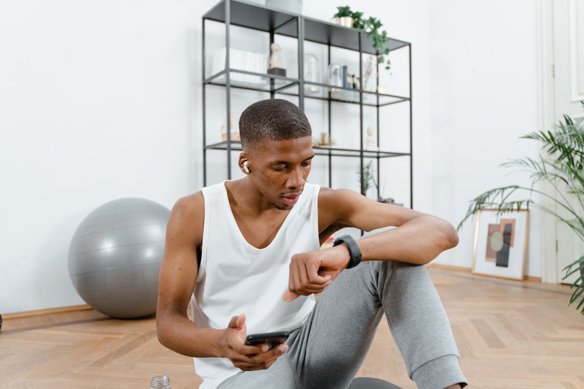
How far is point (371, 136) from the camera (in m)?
4.16
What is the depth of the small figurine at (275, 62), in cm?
352.3
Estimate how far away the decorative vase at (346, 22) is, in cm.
384.2
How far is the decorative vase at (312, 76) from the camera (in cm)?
380.5
